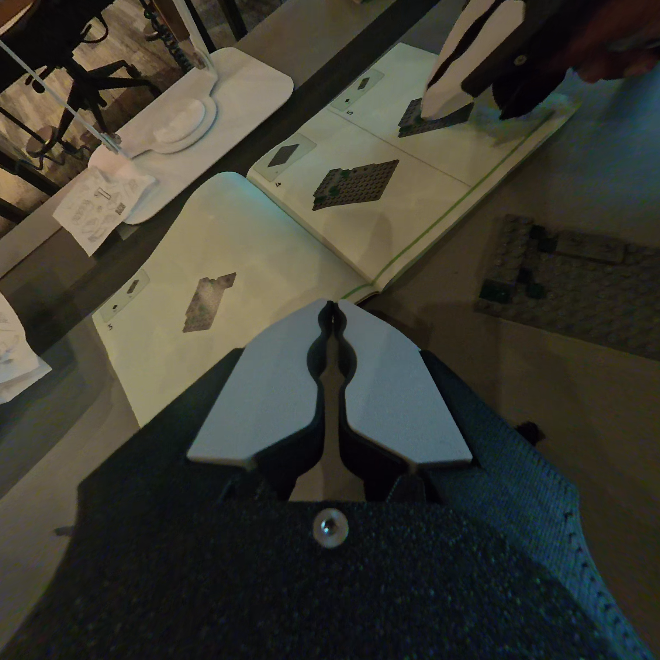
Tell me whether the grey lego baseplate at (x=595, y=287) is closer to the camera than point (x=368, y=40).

Yes.

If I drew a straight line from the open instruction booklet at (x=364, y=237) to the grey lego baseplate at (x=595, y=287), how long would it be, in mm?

142

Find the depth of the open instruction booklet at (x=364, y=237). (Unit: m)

0.214

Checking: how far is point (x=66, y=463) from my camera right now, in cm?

22.8

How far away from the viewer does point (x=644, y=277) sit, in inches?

6.3

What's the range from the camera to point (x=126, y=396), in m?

0.233

